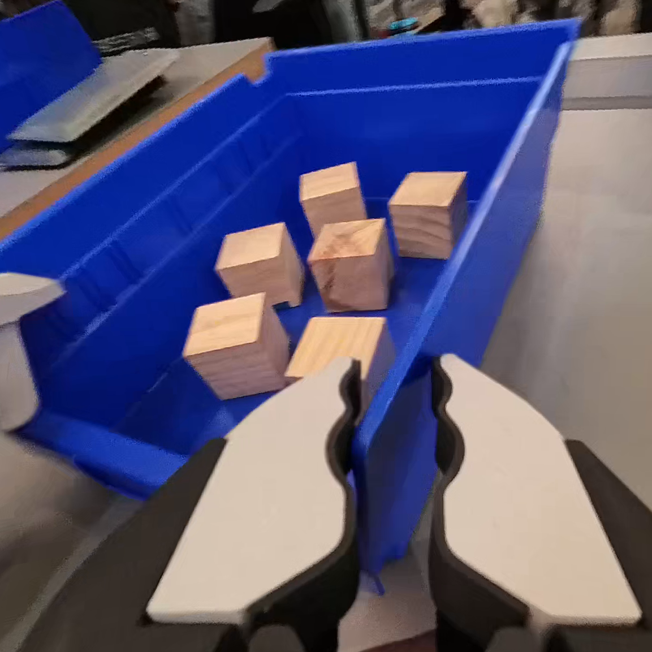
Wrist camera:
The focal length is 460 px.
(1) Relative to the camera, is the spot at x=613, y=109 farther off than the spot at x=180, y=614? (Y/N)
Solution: Y
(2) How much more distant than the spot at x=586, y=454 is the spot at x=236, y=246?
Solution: 22.8 centimeters
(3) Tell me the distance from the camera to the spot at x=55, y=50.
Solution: 71.1 centimeters
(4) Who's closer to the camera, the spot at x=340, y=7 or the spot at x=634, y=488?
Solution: The spot at x=634, y=488
